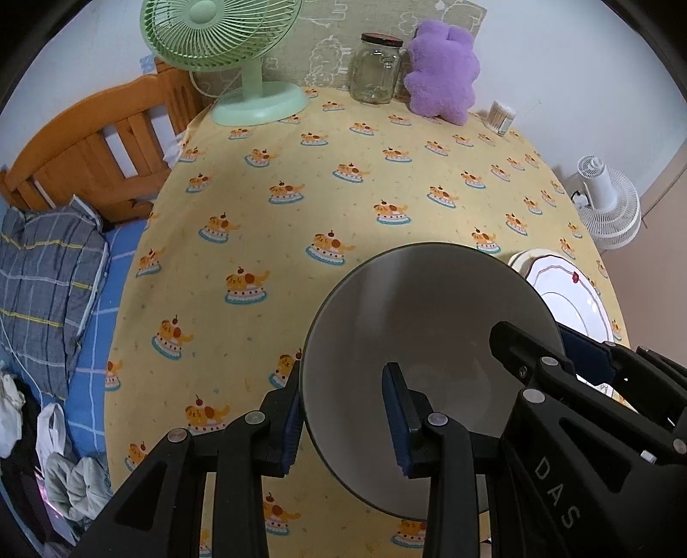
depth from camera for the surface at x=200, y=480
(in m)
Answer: 0.057 m from the camera.
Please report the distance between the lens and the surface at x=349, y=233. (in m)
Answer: It's 0.250 m away.
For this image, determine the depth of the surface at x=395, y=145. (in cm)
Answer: Maybe 32.8 cm.
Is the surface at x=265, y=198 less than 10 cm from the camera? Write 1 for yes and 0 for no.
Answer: 0
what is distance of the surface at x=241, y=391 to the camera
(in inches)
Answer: I'd estimate 7.1 in.
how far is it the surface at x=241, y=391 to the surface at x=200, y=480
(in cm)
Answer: Around 12.9 cm, point to point.
